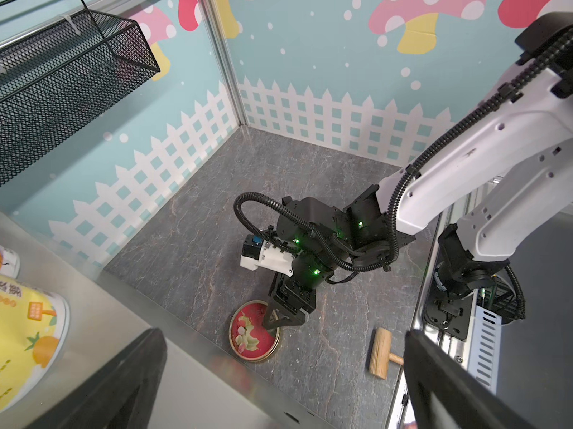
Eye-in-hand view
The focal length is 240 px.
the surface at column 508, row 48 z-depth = 43.7 cm
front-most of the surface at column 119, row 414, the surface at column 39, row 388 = The surface at column 119, row 414
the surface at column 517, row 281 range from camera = 46.1 cm
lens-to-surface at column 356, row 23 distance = 52.5 cm
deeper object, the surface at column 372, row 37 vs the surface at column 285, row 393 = The surface at column 372, row 37
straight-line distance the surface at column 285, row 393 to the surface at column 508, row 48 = 70.4 cm
